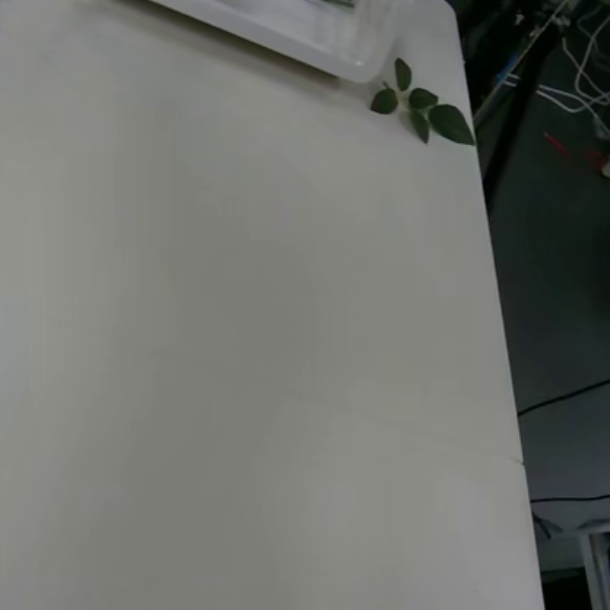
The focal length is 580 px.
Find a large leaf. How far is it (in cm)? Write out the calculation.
Position in the image: (448, 120)
Edge pixels: (433, 107), (472, 145)
Span in pixels = sqrt((472 - 433)^2 + (145 - 107)^2) = 54 px
True span: about 7.0 cm
Distance from the camera = focal length * true span / span in pixels = 580 * 7.0 / 54 = 75.2 cm
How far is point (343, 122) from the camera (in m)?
0.663
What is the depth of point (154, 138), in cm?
54.2
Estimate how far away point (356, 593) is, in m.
0.381
